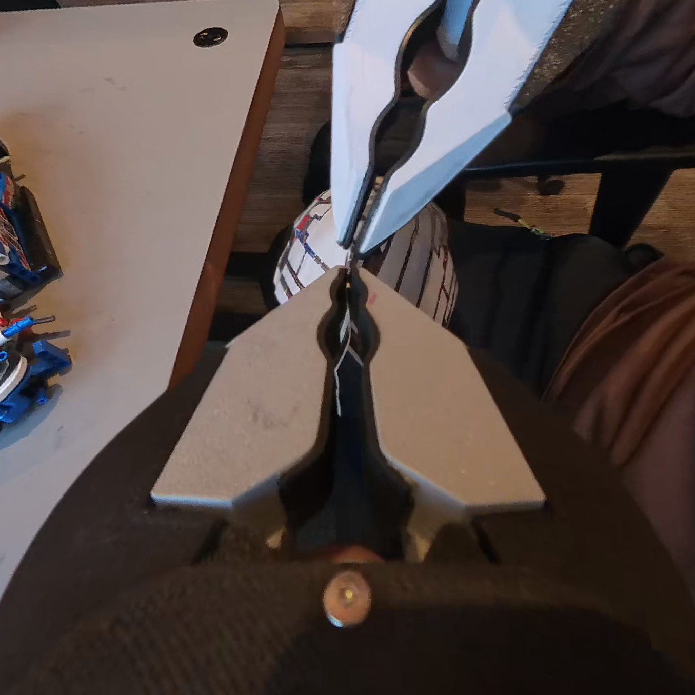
camera range to pixel <95, 309> = 0.271 m.
measured depth of the table at <125, 137> = 0.339 m.
pixel <65, 34> depth from viewpoint = 0.416 m.
camera-to-pixel <334, 124> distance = 0.132 m.
depth of pixel <218, 641> = 0.050 m.
shallower of pixel <608, 38> and pixel <554, 496> = Pixel <554, 496>.
